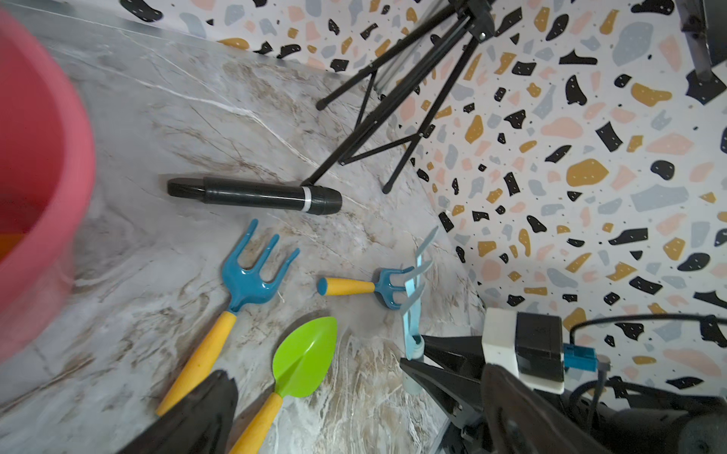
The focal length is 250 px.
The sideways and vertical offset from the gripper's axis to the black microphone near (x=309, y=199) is 8 centimetres left and 4 centimetres down.
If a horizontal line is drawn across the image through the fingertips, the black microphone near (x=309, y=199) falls above it.
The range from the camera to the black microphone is 39 centimetres.
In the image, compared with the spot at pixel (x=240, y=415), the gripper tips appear higher.
